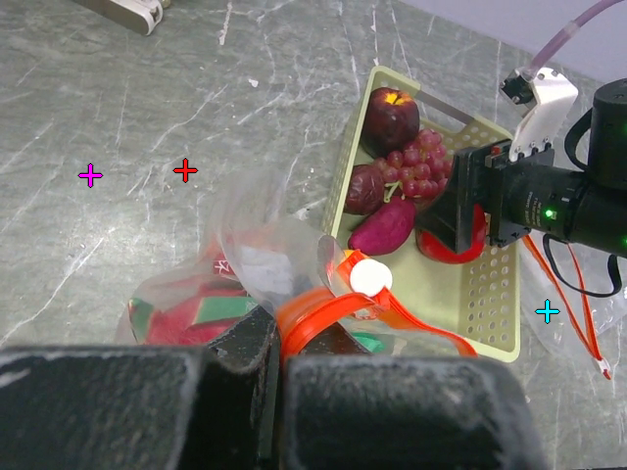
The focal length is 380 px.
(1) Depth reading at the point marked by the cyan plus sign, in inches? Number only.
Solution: 19.7
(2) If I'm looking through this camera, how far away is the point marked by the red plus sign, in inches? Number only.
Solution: 15.8
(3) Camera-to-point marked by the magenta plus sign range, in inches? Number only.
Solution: 14.4
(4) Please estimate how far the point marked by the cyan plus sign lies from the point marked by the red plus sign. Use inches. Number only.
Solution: 19.0
